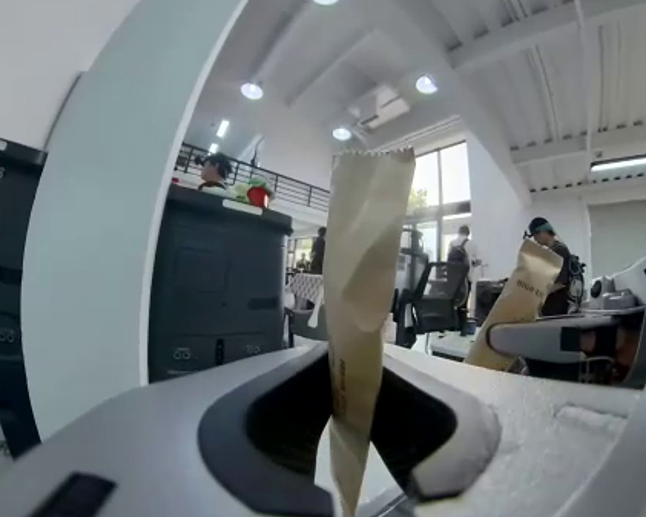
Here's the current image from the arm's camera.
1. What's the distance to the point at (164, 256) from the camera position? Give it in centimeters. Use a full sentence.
From the viewpoint of this photo, the point at (164, 256) is 60.6 centimeters away.
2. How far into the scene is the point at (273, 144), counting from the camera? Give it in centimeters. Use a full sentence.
The point at (273, 144) appears at a camera distance of 603.0 centimeters.
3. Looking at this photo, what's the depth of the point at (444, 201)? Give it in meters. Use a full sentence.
Measured from the camera, the point at (444, 201) is 5.332 meters away.
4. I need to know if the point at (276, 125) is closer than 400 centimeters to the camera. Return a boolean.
false
